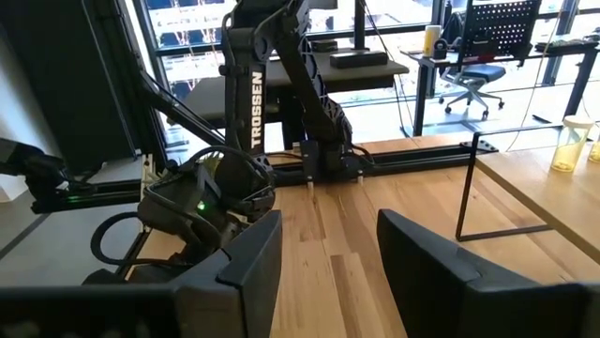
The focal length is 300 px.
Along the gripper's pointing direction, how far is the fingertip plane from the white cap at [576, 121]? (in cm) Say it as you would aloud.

twenty-four centimetres

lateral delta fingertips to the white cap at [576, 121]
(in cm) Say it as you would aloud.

right by twenty-nine centimetres

